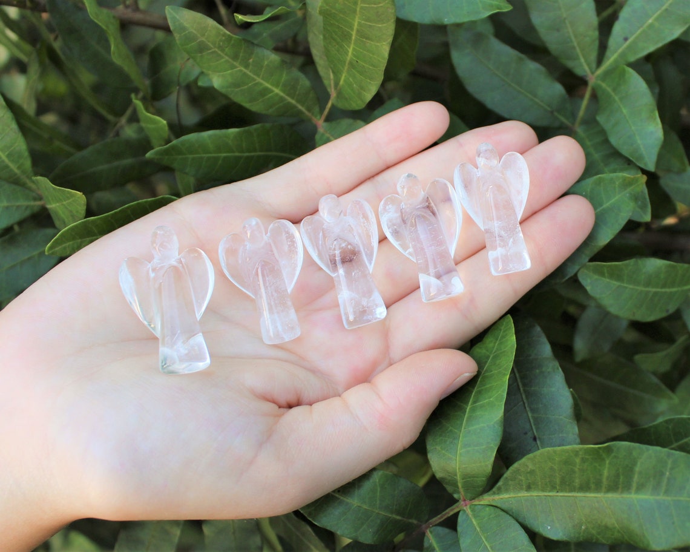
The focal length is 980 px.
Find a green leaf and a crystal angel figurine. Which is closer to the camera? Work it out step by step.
Green leaf: at (473, 418), depth: about 25.0 cm
Crystal angel figurine: at (172, 299), depth: about 28.0 cm
Depths: 25.0 < 28.0
Answer: green leaf
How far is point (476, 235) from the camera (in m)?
0.302
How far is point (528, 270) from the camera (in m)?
0.282
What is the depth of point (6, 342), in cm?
26.2
